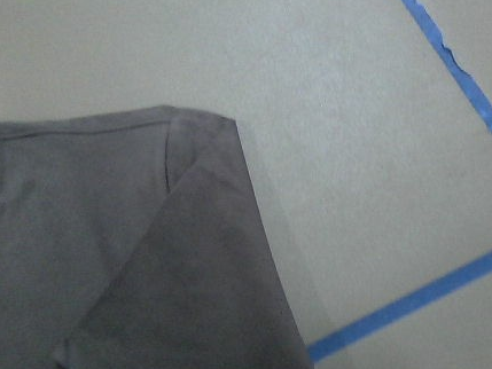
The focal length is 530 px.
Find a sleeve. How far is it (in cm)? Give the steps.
Pixel: (188, 345)
Edges: (60, 344), (276, 274)
Size in pixels = √((276 - 60)² + (344 - 274)²) = 227 px
True size ≈ 13.0 cm
Distance from the camera = focal length × true size / size in pixels = 530 × 13.0 / 227 = 30.4 cm
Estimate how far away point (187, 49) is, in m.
0.37
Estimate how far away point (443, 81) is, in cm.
33.7
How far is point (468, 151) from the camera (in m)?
0.32
